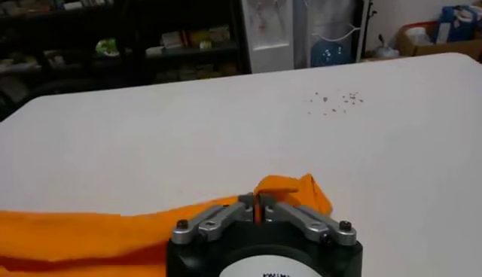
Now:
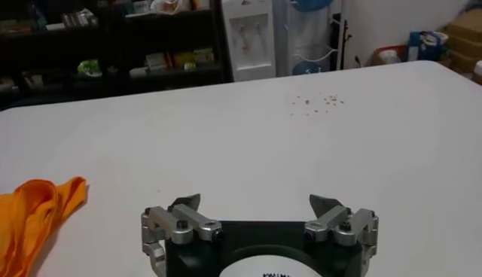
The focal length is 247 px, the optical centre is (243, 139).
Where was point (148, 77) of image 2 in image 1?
[164, 57]
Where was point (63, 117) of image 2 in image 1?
[88, 108]
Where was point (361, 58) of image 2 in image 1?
[385, 36]
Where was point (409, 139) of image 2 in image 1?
[427, 146]
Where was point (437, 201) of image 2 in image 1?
[449, 215]
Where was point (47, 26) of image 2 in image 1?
[64, 5]
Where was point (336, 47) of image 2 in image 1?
[358, 25]
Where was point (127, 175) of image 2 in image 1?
[151, 172]
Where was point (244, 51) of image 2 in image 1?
[261, 30]
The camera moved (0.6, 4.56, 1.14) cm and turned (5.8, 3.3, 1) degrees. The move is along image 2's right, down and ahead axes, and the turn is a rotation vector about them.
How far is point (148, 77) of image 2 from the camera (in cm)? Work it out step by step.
In image 1: (164, 57)
Lens distortion: small
With the camera's turn undone = (164, 57) rotated by (-5.8, -3.3, -1) degrees = (149, 84)
Disparity in y = 84 - 77 = 7 px, too small to triangulate
Estimated depth ≈ 183.5 cm
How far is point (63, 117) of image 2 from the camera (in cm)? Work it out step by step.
In image 1: (88, 108)
Lens distortion: small
With the camera's turn undone = (88, 108) rotated by (-5.8, -3.3, -1) degrees = (68, 135)
Disparity in y = 135 - 117 = 18 px
Pixels from centre = 135 - 139 = -4 px
Depth = (focal length × move down - pixels from centre × move ahead) / disparity = (247 × 4.56 - (-4) × 1.14) / 18 = (1126.32 - (-4.56)) / 18 = 1130.88 / 18 = 62.8 cm
